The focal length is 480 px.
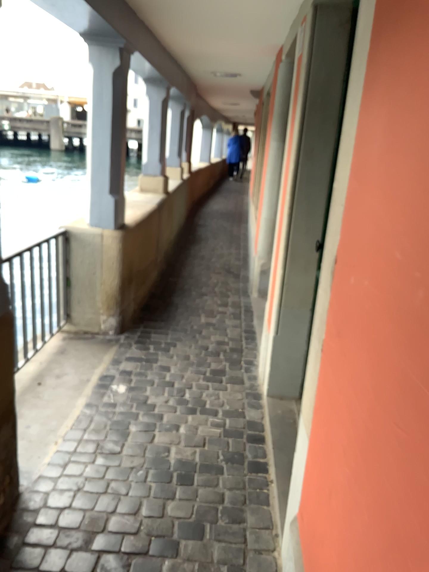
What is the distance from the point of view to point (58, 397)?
2.55 metres

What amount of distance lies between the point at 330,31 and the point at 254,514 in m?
2.04

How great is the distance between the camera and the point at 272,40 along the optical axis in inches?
143

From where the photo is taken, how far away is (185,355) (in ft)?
10.3

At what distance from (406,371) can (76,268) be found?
286 cm

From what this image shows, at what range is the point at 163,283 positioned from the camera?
15.1 feet

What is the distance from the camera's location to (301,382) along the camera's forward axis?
247 centimetres

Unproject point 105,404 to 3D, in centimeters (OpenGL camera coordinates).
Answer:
(-57, -65, -251)

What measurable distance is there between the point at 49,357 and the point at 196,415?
110 centimetres

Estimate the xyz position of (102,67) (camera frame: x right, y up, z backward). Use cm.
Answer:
(-67, 128, -290)

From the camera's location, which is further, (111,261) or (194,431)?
(111,261)

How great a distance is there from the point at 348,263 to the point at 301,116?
1.43 metres

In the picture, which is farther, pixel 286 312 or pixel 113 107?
pixel 113 107

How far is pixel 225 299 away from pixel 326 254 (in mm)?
2843

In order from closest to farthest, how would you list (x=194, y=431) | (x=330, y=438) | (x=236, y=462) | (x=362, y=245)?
1. (x=362, y=245)
2. (x=330, y=438)
3. (x=236, y=462)
4. (x=194, y=431)

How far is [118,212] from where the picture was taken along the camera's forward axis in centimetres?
322

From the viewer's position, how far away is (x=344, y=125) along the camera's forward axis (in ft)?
4.88

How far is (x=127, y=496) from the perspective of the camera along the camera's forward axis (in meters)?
1.87

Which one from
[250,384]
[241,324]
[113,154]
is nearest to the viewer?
[250,384]

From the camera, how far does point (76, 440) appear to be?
86.5 inches

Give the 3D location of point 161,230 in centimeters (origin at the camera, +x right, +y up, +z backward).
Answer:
(-52, 49, -472)

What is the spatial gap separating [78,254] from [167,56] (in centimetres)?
226

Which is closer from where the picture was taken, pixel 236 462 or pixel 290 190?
pixel 236 462
